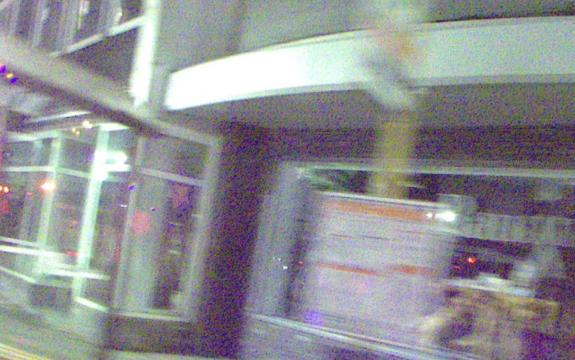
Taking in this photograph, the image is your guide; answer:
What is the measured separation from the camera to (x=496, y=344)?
7.97m

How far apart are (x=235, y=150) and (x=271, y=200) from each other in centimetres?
84

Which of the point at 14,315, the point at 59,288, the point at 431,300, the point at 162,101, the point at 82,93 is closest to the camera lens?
the point at 431,300

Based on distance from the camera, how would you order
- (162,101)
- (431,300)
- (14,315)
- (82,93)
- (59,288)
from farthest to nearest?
1. (59,288)
2. (14,315)
3. (162,101)
4. (82,93)
5. (431,300)

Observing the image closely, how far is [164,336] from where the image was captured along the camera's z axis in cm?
941

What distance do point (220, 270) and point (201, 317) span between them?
26.7 inches

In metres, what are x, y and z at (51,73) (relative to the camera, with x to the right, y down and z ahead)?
(-1.60, -0.69, 4.69)

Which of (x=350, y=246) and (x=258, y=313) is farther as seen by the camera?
(x=258, y=313)

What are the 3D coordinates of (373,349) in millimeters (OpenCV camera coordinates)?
(552, 1054, 4497)

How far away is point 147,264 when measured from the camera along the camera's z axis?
9498mm

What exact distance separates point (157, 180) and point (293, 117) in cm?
217

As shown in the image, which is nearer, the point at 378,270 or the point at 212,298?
the point at 378,270

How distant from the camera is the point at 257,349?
9.35m

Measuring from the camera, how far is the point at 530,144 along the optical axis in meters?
7.50

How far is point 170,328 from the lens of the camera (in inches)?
373

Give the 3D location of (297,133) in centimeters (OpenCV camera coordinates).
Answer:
(11, -59, 959)

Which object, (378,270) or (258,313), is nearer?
(378,270)

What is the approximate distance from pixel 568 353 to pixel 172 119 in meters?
8.51

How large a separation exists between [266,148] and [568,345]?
23.8 ft

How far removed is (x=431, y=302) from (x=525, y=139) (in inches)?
146

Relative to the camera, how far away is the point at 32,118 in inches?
244

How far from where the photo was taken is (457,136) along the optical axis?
26.4ft

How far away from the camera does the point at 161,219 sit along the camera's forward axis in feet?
31.6
